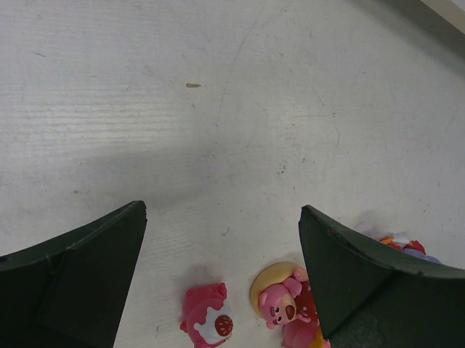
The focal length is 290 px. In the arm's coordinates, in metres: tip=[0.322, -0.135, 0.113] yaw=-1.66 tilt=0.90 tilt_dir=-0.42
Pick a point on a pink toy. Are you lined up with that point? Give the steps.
Pink toy: at (207, 315)
Spot straight below the gripper: (183, 191)
Gap right in the picture ~ 0.008 m
Gap up in the picture ~ -0.086 m
Picture right, in the arm's axes = (cos(yaw), sin(yaw)) = (cos(-1.66), sin(-1.66)) = (-0.089, -0.996)
Picture up, in the arm's axes = (-sin(yaw), cos(yaw)) = (0.996, -0.089)
Move = gap right * picture right + gap up * picture up = 0.008 * (-0.089, -0.996) + (-0.086) * (0.996, -0.089) = (-0.086, 0.000) m
New position = tip + move = (0.322, -0.135) + (-0.086, 0.000) = (0.236, -0.135) m
Distance to move = sqrt((-0.086)**2 + 0.000**2) = 0.086 m
Lined up (within 0.02 m)? 0.086 >= 0.02, so no
